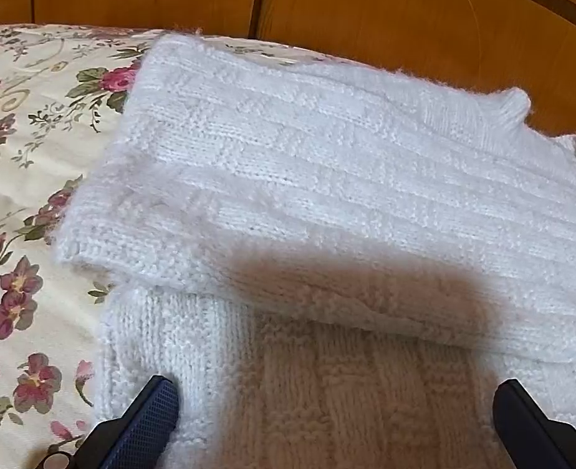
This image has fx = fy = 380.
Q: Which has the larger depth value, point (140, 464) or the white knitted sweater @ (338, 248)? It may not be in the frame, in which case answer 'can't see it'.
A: the white knitted sweater @ (338, 248)
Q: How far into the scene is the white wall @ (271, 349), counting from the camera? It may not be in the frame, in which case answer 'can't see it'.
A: can't see it
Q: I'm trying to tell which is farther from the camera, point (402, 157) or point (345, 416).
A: point (402, 157)
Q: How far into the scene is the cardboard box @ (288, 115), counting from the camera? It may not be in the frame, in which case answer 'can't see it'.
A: can't see it
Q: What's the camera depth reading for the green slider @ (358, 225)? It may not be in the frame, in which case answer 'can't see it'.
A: can't see it
